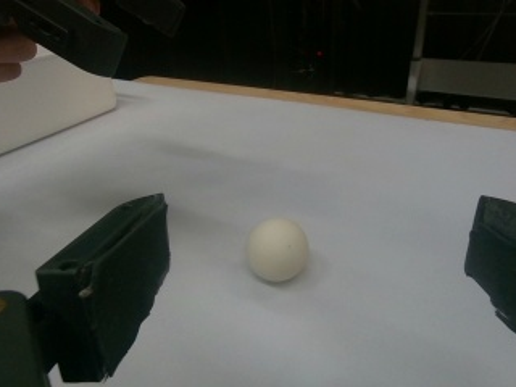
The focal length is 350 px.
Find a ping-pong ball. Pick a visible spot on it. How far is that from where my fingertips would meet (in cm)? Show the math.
Where the fingertips would meet: at (309, 213), depth ≈ 11.2 cm
Ping-pong ball: at (278, 241), depth ≈ 20.5 cm
Forward = object depth − fingertip depth = 20.5 − 11.2 = 9.3 cm
Right of the fingertips ≈ -1.1 cm
Down from the fingertips ≈ 2.1 cm
Distance = √(forward² + right² + down²) = √(9.3² + (-1.1)² + 2.1²) = 9.6 cm
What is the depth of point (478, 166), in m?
0.33
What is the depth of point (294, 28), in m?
1.91
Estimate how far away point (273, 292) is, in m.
0.22
